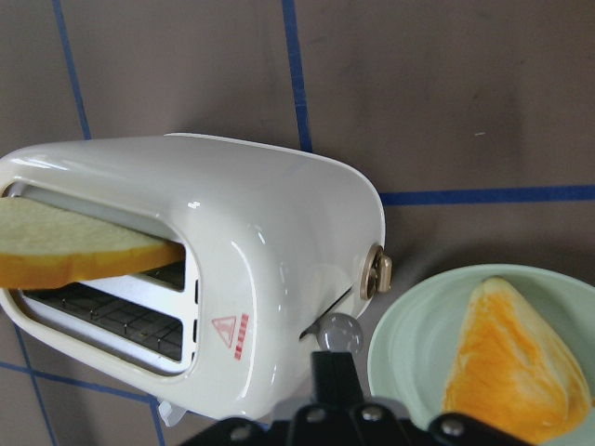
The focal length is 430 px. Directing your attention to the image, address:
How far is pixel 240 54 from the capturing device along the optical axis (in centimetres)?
34.3

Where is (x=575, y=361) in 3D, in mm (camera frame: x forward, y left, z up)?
(282, -182, -91)

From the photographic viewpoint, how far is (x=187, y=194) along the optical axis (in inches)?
7.88

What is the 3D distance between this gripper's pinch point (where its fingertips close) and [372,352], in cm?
18.9

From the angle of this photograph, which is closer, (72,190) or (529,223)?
(72,190)

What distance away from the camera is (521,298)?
11.12 inches

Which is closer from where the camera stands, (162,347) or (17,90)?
(162,347)

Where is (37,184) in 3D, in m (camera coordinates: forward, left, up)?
(0.239, 0.145, 0.021)

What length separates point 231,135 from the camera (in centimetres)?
36.7

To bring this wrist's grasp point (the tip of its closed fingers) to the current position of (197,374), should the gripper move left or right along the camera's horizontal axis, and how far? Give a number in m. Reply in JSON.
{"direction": "left", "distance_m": 0.063}

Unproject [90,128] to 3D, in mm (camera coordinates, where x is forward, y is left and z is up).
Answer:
(438, 212, 96)

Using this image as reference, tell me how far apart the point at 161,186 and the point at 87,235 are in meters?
0.04

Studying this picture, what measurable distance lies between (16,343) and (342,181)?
595 mm

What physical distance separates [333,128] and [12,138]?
1.305 ft

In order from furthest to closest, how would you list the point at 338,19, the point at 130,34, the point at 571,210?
the point at 130,34 → the point at 338,19 → the point at 571,210

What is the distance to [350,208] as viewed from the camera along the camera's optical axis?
26.2 centimetres

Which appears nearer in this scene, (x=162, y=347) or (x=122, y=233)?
(x=122, y=233)

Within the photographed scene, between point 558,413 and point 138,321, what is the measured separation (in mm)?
265

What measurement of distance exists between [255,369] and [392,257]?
0.17 metres

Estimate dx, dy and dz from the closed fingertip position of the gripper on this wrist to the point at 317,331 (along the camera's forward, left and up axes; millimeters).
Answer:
(50, 3, 5)

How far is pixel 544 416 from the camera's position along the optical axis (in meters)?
0.27

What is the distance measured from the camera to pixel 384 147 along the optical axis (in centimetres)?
31.4

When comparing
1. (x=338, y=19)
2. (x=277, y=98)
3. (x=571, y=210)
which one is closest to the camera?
(x=571, y=210)

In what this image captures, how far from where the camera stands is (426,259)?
323mm

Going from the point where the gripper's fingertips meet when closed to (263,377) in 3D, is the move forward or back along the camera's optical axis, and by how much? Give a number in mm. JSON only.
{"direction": "forward", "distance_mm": 42}

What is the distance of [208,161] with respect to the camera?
238mm

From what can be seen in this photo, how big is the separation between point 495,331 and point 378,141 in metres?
0.15
